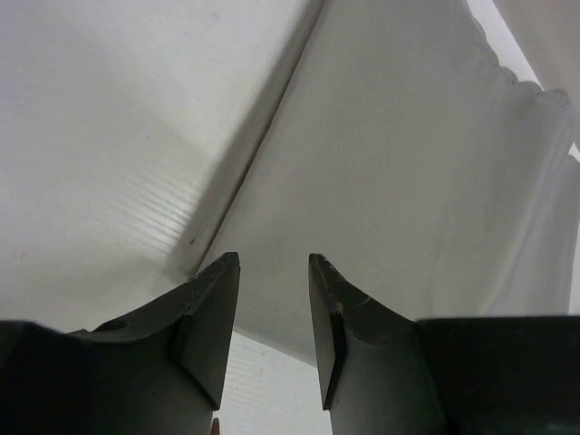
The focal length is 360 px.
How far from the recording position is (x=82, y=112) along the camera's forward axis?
17.0 cm

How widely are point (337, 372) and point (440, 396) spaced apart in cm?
5.0

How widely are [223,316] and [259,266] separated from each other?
0.102 meters

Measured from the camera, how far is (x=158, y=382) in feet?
0.205

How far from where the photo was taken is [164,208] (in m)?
0.190

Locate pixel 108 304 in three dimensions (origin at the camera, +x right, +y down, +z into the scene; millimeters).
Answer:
(-90, 40, 173)

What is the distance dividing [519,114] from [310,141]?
0.292 metres

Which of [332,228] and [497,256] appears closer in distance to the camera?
[332,228]

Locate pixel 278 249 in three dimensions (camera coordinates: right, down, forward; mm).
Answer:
(-9, 17, 226)

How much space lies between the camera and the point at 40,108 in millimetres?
161

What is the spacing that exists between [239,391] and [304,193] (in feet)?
0.424

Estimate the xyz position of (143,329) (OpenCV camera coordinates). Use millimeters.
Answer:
(-30, 22, 72)

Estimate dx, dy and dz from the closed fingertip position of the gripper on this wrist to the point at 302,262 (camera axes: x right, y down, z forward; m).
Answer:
(0.012, 0.010, 0.086)

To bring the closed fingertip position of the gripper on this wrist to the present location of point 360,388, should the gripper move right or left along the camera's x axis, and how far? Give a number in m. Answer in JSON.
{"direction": "right", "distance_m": 0.017}

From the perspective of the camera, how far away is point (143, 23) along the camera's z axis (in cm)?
18.8

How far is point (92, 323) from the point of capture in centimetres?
16.9

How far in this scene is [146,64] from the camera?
7.39 inches

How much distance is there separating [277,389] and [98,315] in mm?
117

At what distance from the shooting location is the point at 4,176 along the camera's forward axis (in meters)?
0.153

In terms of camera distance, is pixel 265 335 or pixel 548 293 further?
pixel 548 293

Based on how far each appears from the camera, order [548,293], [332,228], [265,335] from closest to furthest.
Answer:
1. [265,335]
2. [332,228]
3. [548,293]

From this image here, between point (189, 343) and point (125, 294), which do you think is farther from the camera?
point (125, 294)

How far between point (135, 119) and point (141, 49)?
0.038 meters

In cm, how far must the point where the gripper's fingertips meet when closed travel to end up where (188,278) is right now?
7.0

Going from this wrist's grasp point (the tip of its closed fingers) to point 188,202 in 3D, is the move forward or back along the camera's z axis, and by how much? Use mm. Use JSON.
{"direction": "forward", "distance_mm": 47}

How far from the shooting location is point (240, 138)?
21.7 cm

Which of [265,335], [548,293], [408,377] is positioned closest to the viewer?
[408,377]
